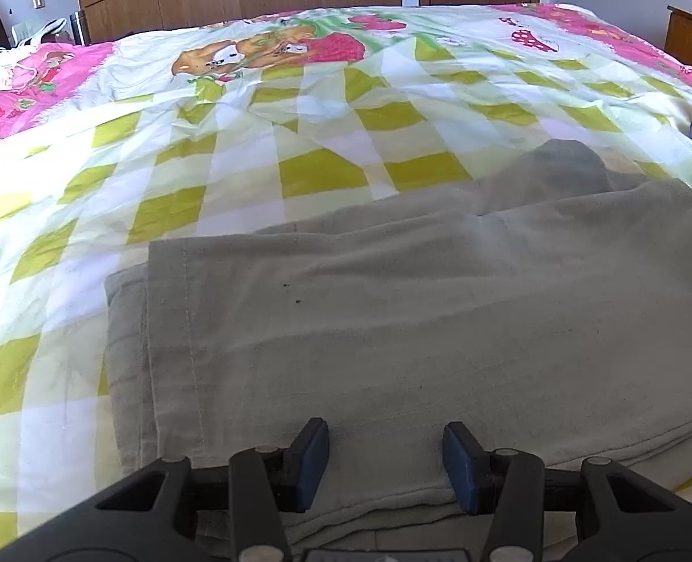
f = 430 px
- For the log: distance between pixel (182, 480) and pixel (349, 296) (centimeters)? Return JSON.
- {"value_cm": 11.6}
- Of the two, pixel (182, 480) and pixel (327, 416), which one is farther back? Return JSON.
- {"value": "pixel (327, 416)"}
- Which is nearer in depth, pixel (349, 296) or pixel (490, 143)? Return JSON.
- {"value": "pixel (349, 296)"}
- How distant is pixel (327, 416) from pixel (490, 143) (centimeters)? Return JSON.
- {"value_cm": 26.4}
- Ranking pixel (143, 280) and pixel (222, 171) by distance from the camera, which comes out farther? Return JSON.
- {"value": "pixel (222, 171)"}
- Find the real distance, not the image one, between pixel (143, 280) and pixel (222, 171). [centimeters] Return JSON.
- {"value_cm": 15.8}
